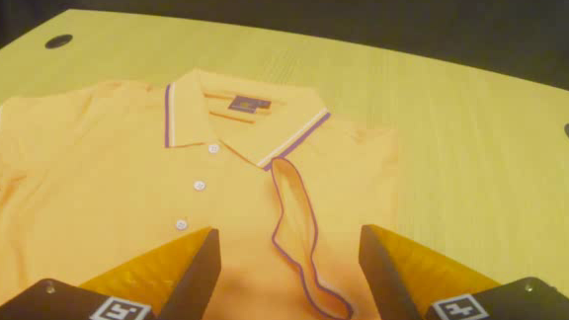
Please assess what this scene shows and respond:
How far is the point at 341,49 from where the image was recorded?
0.410 metres

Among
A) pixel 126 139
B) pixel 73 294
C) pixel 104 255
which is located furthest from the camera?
pixel 126 139

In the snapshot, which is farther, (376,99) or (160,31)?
(160,31)

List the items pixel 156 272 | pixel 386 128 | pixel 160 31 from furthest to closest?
pixel 160 31 > pixel 386 128 > pixel 156 272

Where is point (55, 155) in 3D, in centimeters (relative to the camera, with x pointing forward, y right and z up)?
(24.6, -21.8, -0.8)

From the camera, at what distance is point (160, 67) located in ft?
1.183

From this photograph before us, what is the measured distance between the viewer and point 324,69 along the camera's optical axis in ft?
1.225

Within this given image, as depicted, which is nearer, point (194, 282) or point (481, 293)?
point (481, 293)

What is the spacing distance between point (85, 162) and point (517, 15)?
1.919 ft

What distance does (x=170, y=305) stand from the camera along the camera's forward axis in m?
0.090

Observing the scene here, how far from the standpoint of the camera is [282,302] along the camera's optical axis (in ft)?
0.603

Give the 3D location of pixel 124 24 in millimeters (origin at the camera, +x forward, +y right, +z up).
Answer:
(448, -282, 252)

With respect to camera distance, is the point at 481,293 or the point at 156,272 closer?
the point at 481,293

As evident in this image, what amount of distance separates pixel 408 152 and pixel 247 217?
160 millimetres

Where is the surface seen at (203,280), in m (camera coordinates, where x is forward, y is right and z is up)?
(0.127, -0.034, -0.061)

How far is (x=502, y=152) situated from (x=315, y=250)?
0.753 feet

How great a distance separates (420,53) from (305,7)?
0.637ft

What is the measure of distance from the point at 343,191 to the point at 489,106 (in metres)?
0.248

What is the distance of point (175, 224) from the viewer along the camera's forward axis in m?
0.218

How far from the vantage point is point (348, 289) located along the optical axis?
0.186 meters

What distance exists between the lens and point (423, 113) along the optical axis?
32.1 cm

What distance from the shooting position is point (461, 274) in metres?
0.102

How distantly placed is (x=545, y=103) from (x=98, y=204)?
0.558 metres
